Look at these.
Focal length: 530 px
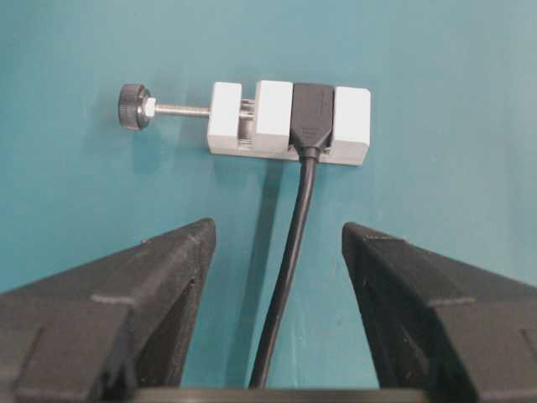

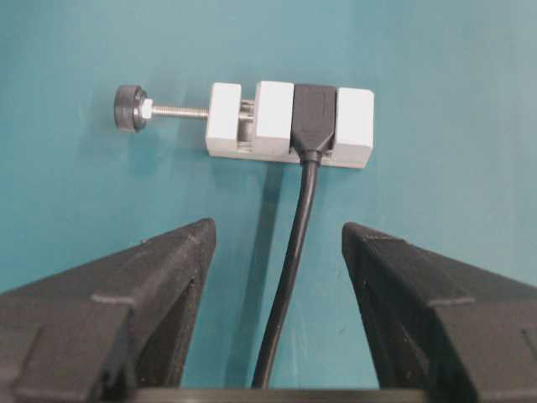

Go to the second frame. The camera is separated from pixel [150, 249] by 11.1 centimeters.
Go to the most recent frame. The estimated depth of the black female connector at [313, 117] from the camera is 20.9 centimeters.
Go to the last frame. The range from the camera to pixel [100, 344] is 7.0 centimeters.
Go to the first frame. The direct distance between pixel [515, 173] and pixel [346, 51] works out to 9.4 centimeters.
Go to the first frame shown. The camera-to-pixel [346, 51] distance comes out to 25.2 centimeters.
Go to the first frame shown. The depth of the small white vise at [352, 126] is 21.2 centimeters.
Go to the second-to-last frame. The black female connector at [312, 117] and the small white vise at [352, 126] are 1.6 centimeters apart.
